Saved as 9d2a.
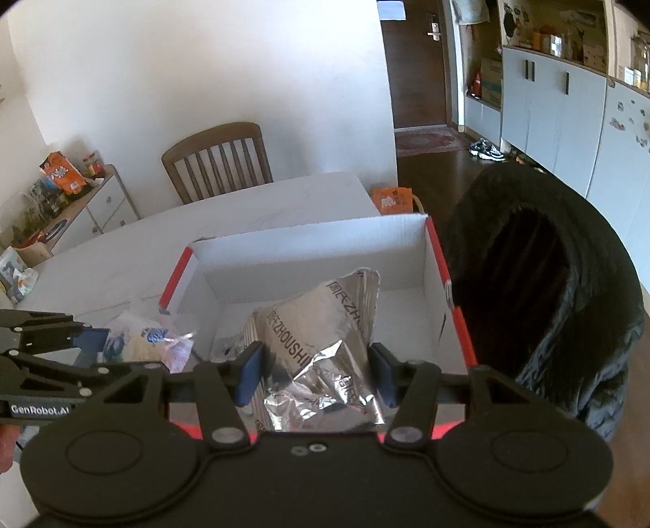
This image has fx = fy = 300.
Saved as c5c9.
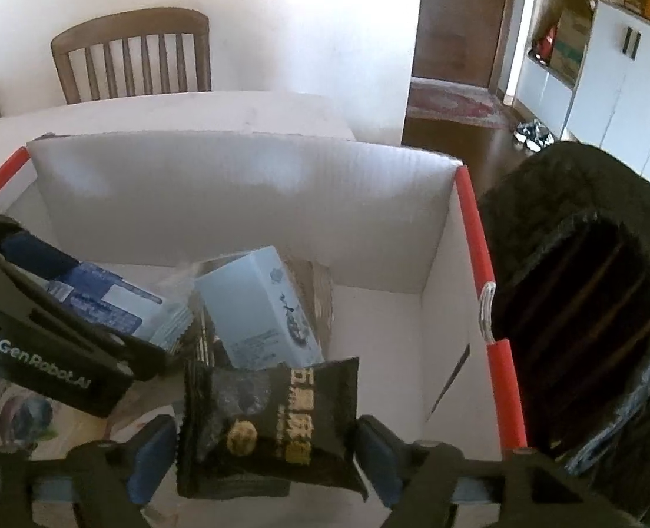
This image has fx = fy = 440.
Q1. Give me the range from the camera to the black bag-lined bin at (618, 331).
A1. ~47.0 centimetres.

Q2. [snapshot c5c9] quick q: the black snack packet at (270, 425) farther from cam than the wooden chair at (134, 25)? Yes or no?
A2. No.

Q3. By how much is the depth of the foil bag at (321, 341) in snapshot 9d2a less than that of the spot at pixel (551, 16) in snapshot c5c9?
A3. 202.6 centimetres.

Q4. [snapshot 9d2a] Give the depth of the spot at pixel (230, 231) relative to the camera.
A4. ~54.6 centimetres.

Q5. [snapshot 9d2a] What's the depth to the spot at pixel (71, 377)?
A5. ~11.3 centimetres.

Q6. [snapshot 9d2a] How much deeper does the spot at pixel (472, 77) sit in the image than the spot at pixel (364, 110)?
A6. ~95.1 centimetres.

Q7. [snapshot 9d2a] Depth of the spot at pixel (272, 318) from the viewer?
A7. ~14.0 centimetres.

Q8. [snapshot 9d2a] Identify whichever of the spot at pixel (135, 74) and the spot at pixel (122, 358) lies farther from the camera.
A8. The spot at pixel (135, 74).

